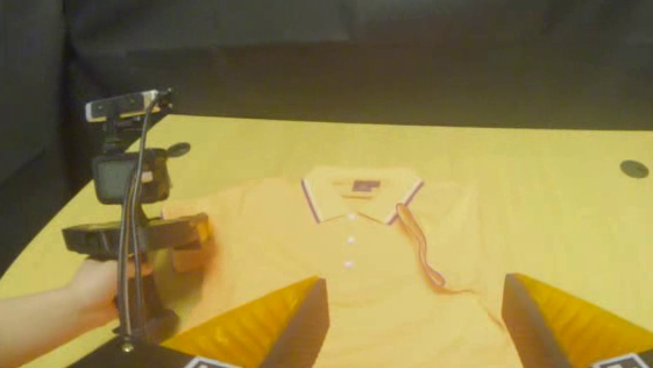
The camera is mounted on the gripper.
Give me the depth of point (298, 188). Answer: I'd estimate 21.4 inches.
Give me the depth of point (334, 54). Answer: I'd estimate 24.5 inches.
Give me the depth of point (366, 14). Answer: I'd estimate 22.1 inches.
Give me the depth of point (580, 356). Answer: I'd estimate 3.0 inches.
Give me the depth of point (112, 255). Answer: I'd estimate 11.4 inches.
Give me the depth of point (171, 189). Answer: I'd estimate 22.8 inches.
